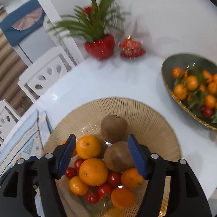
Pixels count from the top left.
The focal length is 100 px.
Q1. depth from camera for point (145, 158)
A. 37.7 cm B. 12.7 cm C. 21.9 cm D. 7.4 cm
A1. D

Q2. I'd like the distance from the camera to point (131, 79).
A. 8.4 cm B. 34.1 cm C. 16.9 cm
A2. B

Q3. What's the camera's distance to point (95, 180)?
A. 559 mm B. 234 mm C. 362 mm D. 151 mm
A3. D

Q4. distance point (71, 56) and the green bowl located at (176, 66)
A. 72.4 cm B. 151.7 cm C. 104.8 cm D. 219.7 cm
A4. A

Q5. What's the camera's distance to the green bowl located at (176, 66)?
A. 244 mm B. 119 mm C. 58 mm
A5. A

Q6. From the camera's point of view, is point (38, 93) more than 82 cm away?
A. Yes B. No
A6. B

